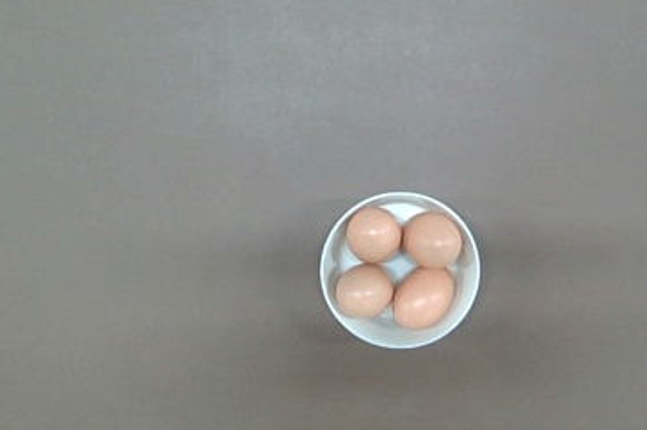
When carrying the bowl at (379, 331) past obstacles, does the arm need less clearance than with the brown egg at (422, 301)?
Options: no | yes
no
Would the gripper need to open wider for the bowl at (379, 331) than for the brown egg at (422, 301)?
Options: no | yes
yes
